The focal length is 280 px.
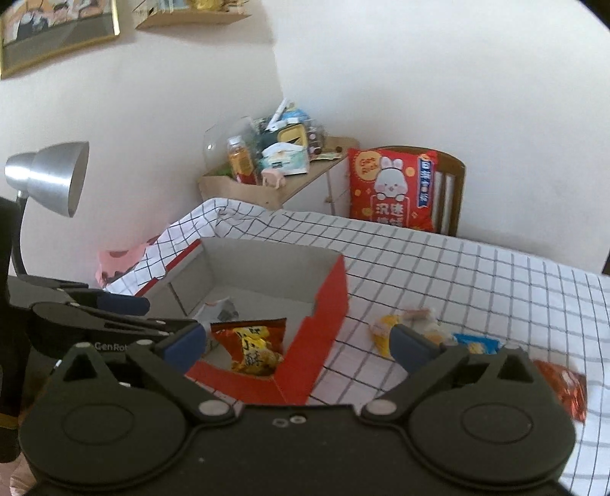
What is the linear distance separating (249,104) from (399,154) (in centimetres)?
62.7

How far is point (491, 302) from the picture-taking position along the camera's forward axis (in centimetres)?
37.9

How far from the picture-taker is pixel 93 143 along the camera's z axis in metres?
0.574

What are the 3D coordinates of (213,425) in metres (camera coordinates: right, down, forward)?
(-0.018, 0.035, 0.050)

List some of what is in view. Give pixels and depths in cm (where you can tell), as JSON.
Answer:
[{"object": "white packet", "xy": [220, 311], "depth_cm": 42.1}, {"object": "silver desk lamp", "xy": [49, 175]}, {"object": "chip bag", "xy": [251, 347], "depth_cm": 32.7}]

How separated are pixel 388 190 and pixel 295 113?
50.8cm

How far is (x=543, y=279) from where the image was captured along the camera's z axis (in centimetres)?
37.9

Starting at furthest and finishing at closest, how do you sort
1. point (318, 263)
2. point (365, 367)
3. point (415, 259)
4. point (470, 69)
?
point (470, 69)
point (415, 259)
point (318, 263)
point (365, 367)

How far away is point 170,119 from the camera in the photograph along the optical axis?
760mm

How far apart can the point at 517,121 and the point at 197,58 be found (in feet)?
3.843

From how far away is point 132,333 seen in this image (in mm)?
131

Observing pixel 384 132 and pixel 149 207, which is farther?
pixel 384 132

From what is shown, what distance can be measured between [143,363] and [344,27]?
49.64 inches

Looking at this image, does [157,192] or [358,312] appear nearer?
[358,312]

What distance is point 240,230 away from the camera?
2.306 feet

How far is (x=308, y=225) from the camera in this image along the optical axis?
676mm

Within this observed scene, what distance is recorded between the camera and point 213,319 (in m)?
0.416

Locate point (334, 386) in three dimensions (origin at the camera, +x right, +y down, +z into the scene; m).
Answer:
(0.044, 0.160, 0.331)
